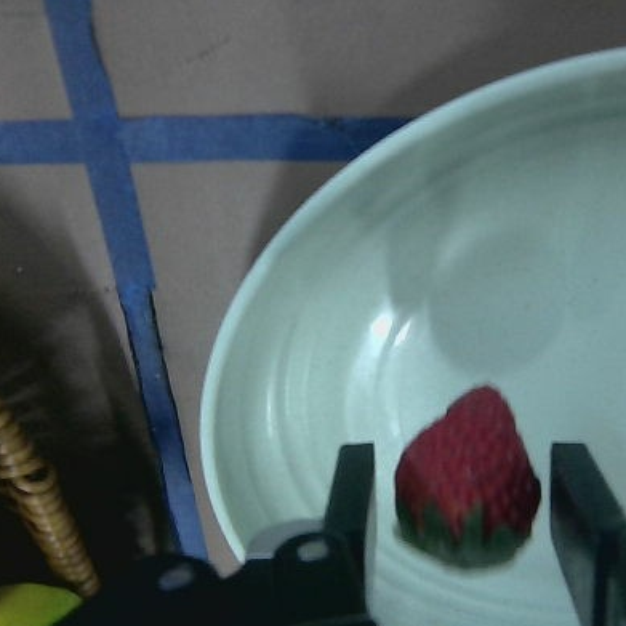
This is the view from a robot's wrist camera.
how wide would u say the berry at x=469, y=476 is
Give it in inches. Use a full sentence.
The berry at x=469, y=476 has a width of 1.1 inches.
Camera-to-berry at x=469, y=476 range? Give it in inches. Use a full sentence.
The camera is separated from the berry at x=469, y=476 by 5.6 inches.
